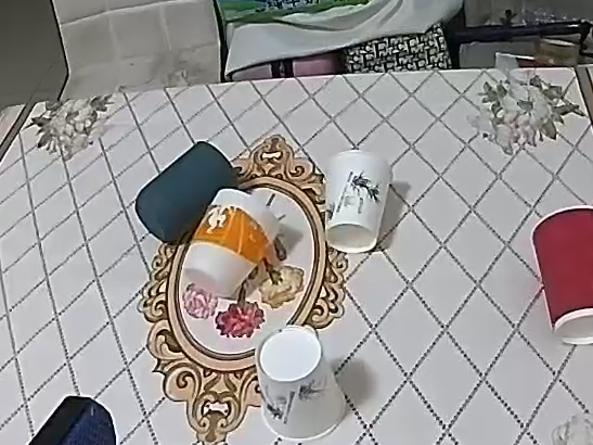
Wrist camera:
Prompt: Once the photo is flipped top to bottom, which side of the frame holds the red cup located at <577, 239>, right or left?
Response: right

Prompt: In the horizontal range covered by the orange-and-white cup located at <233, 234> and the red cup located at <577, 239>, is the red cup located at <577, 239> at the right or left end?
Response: right

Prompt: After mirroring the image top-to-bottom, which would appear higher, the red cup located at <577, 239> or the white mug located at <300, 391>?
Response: the white mug

